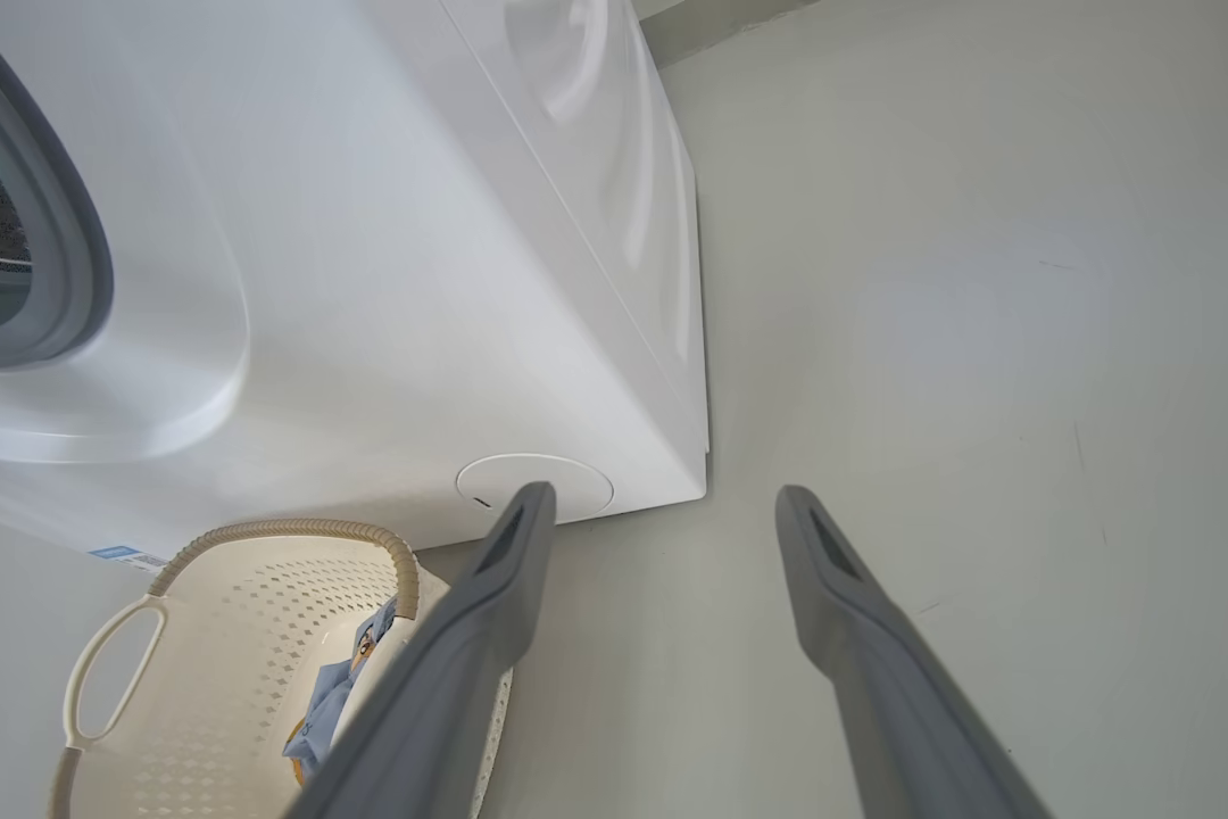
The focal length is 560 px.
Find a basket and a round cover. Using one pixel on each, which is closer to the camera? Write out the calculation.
Basket: at (227, 593), depth ≈ 44.7 cm
Round cover: at (580, 485), depth ≈ 38.3 cm
Compare the depths: 38.3 < 44.7
Closer: round cover
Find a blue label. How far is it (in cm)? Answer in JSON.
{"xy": [125, 556], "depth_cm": 49.3}
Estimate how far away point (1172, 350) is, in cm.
34.3
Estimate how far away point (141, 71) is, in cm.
15.7
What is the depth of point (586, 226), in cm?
28.4
